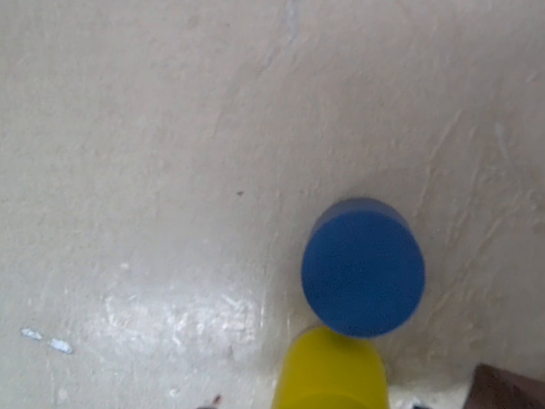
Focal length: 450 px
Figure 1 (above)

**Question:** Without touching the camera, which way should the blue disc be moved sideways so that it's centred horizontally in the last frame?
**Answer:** left

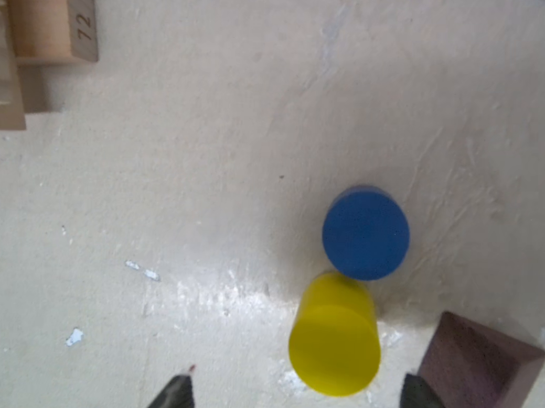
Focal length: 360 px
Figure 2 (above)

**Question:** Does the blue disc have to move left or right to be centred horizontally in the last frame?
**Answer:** left

